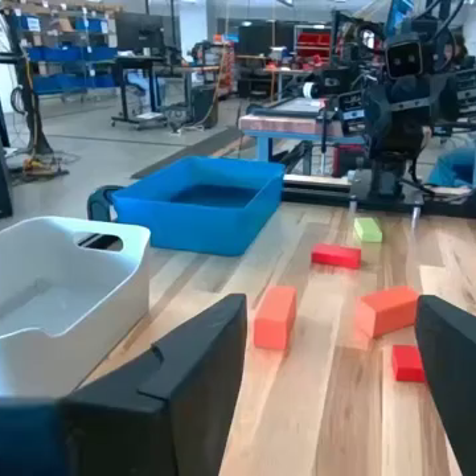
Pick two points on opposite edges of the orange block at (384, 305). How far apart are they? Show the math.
Physical size ≈ 3.9 cm
Edges: (380, 291), (393, 329)
Size in the image = √((393 − 380)² + (329 − 291)²) = 40 px
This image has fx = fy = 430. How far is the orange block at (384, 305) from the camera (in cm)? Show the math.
Distance = focal length × physical size / size in the image = 430 × 3.9 / 40 = 41.9 cm
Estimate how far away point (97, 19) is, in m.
4.055
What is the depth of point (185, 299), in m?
0.456
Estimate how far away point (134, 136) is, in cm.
489.3
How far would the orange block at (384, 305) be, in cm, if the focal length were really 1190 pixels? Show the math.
Distance = focal length × physical size / size in the image = 1190 × 3.9 / 40 = 116.0 cm
